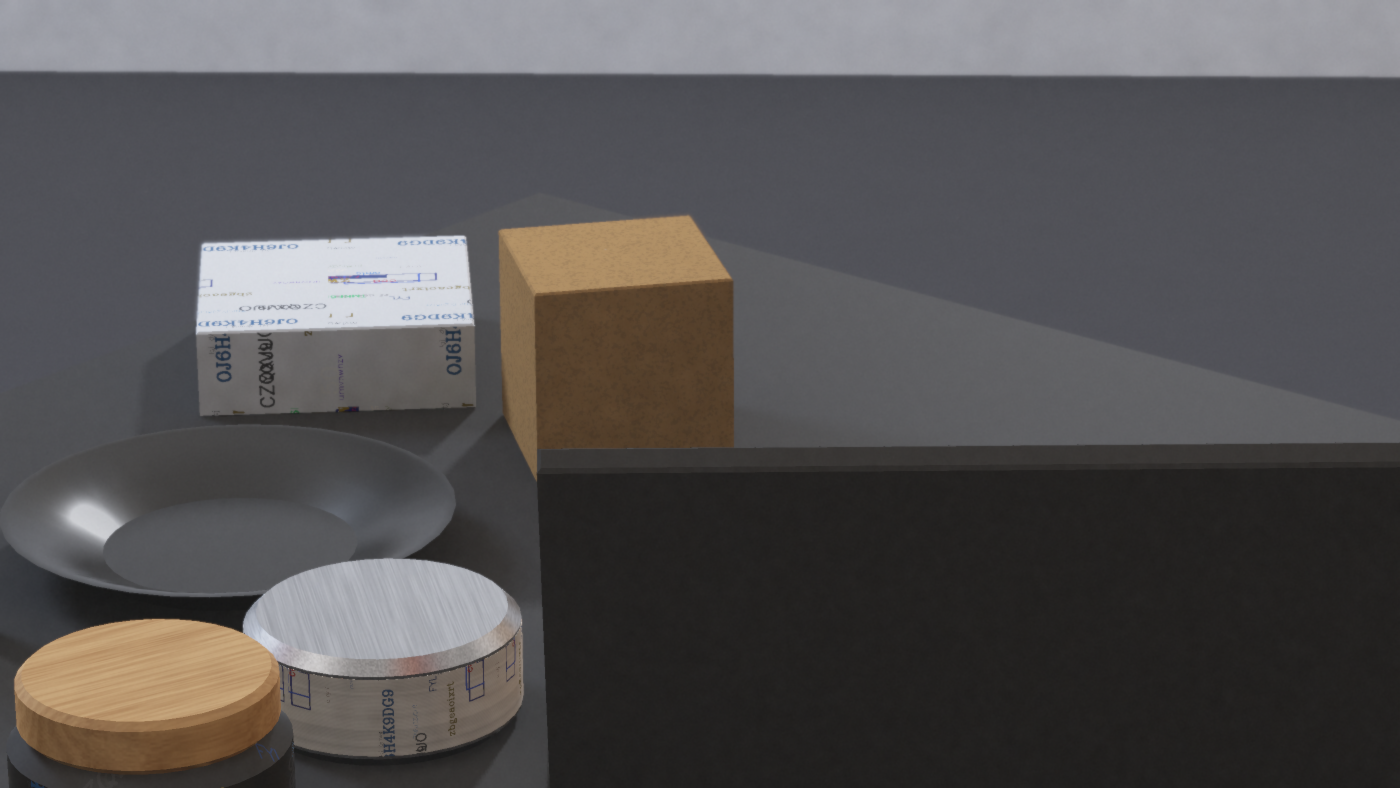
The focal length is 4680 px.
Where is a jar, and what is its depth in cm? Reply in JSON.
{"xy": [151, 710], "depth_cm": 120.4}
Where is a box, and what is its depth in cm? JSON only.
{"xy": [335, 326], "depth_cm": 167.1}
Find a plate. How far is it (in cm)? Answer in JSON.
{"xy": [224, 511], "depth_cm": 158.4}
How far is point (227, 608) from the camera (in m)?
1.514
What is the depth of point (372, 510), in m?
1.573
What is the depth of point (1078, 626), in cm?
120.6
